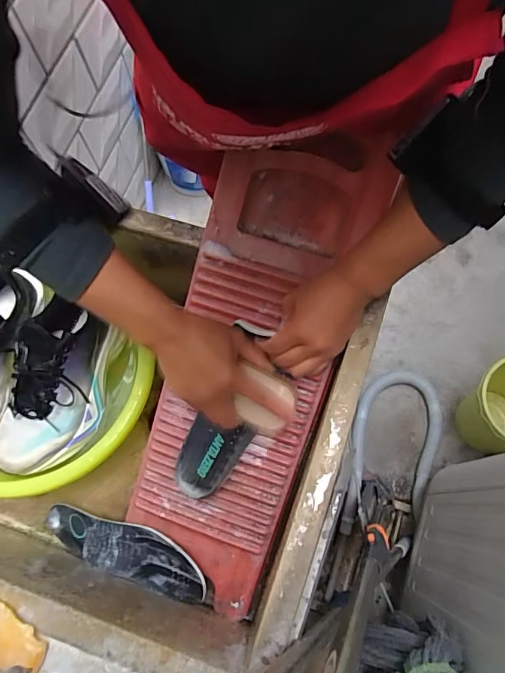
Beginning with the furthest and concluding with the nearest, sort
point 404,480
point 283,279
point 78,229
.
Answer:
point 404,480 > point 283,279 > point 78,229

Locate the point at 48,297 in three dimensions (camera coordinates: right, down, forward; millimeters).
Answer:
(-294, -52, 638)

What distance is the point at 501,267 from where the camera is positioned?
1.334 m

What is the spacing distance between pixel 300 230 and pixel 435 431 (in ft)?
2.999

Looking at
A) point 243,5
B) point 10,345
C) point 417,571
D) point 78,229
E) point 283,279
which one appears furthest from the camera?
point 417,571

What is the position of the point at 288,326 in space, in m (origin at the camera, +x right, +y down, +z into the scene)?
(0.037, -0.007, 0.438)

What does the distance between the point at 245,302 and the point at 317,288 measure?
0.326 ft

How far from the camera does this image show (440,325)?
130.3cm

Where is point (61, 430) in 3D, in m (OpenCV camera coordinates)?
(-0.242, 0.122, 0.538)

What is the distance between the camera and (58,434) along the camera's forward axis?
534 mm

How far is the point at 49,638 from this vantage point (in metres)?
0.373

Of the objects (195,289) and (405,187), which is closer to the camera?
(405,187)

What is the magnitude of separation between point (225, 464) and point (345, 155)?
0.366 meters

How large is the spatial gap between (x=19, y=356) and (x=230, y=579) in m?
0.389

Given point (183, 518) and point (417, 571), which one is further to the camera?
point (417, 571)

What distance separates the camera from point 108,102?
1248 millimetres

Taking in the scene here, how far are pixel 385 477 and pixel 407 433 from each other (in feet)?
0.474

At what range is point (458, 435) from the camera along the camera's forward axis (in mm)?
1175

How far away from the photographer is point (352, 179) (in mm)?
485

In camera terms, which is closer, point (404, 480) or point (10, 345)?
point (10, 345)

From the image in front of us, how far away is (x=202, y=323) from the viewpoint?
0.430 m

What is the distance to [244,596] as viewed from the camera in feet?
1.670

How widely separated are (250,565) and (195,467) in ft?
0.471
